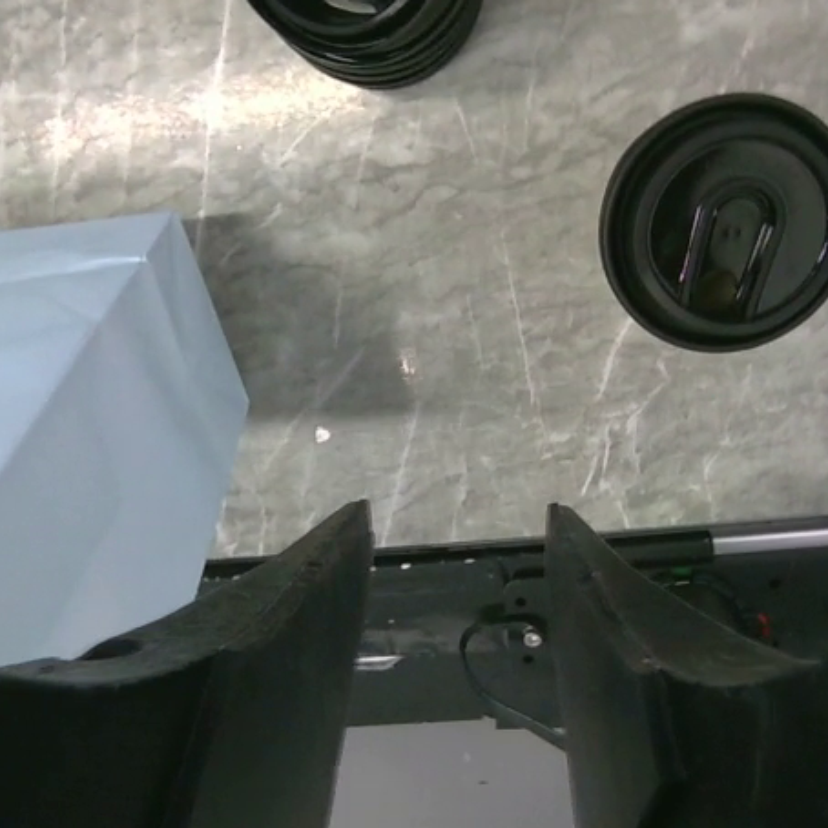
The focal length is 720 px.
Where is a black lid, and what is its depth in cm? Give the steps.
Pixel: (732, 201)
Endpoints: (729, 95), (729, 351)
Span in pixels = 351 - 95 = 256 px
Actual span: about 8.5 cm
Depth = focal length * actual span / span in pixels = 720 * 8.5 / 256 = 23.9 cm
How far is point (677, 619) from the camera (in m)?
0.087
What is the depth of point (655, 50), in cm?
31.4
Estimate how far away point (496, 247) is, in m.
0.350
